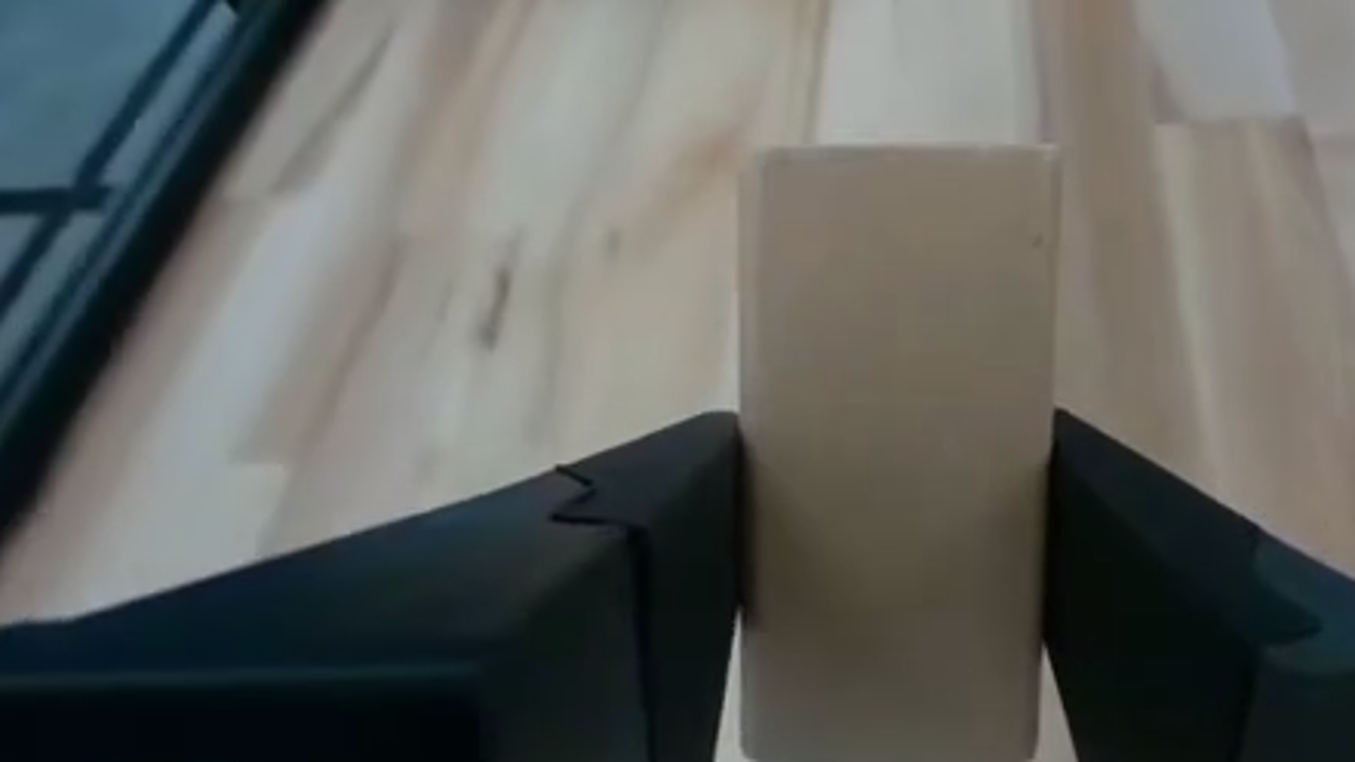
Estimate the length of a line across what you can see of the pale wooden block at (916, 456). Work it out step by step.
True size ≈ 2.8 cm
Opposite edges: (751, 456), (1046, 456)
Size in pixels = 1046 - 751 = 295 px
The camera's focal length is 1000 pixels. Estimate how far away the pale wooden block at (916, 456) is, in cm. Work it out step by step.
Distance = focal length · true size / size in pixels = 1000 · 2.8 / 295 = 9.5 cm
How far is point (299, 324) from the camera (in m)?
0.341
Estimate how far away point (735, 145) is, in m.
0.352
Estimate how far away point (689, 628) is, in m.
0.076
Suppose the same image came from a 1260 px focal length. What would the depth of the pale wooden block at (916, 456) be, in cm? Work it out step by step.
Distance = focal length · true size / size in pixels = 1260 · 2.8 / 295 = 12.0 cm
